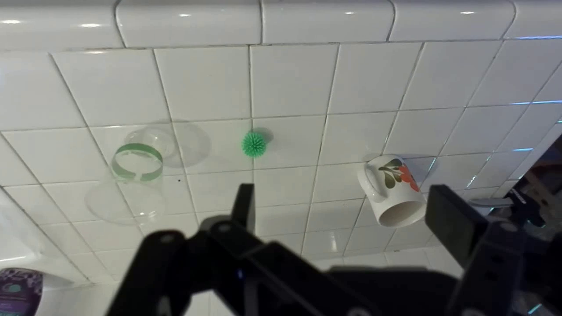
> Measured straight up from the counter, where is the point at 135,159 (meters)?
0.017 metres
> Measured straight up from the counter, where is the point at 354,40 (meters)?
0.000 metres
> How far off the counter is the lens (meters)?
0.363 metres
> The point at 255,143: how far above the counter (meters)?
0.016 metres
